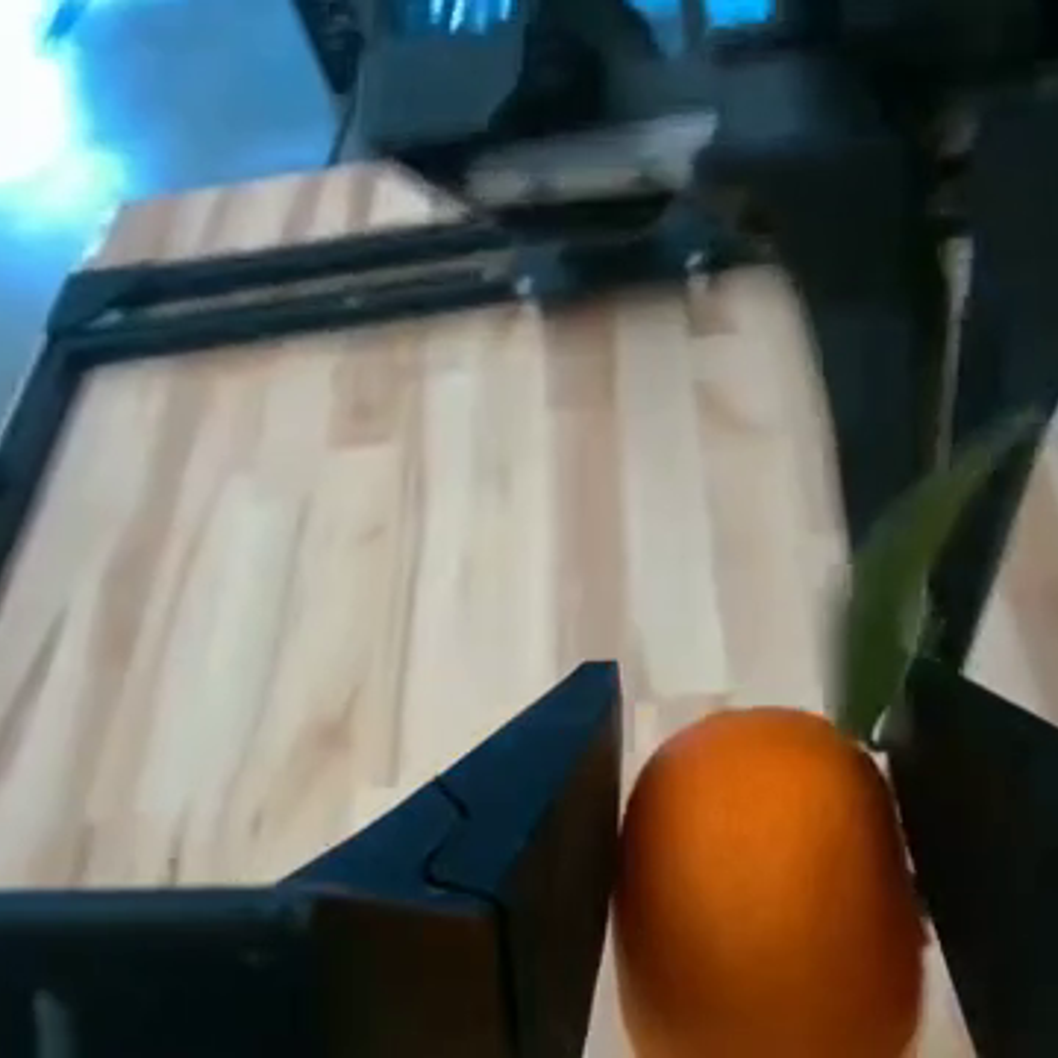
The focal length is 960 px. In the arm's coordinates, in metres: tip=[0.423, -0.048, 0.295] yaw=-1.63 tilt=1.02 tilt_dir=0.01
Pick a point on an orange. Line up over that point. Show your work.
Orange: at (765, 856)
Going straight down, the gripper lands at: (755, 705)
Error right in the picture ≈ 0.000 m
Error up in the picture ≈ -0.021 m
Picture right, in the arm's axes = (cos(yaw), sin(yaw)) = (cos(-1.63), sin(-1.63)) = (-0.059, -0.998)
Picture up, in the arm's axes = (-sin(yaw), cos(yaw)) = (0.998, -0.059)
Move = error right · picture right + error up · picture up = 0.000 · (-0.059, -0.998) + (-0.021) · (0.998, -0.059) = (-0.021, 0.001) m
New position = tip + move = (0.423, -0.048) + (-0.021, 0.001) = (0.402, -0.047) m
Length of the move = √((-0.021)² + 0.001²) = 0.021 m
Lined up before the move (within 0.02 m)? 0.021 ≥ 0.02, so no
